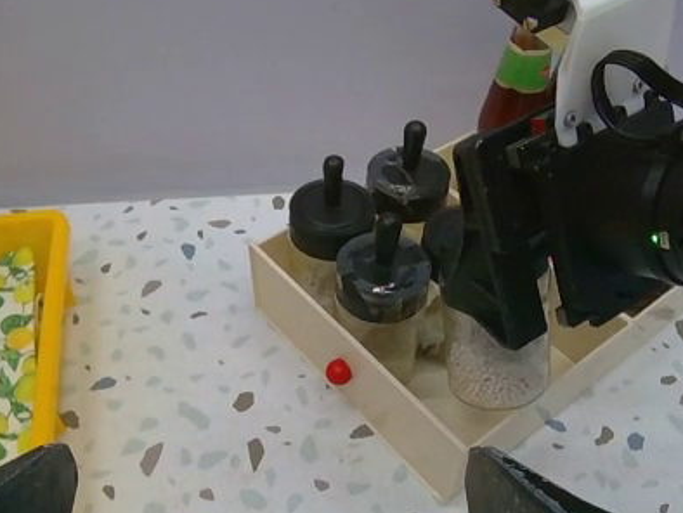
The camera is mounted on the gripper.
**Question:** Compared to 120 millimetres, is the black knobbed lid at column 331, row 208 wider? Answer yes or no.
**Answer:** no

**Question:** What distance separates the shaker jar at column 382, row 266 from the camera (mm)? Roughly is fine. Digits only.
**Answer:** 435

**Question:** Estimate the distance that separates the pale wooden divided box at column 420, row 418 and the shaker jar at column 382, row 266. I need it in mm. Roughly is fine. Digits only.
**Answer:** 100

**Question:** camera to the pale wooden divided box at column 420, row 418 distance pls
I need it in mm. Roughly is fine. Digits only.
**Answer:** 425

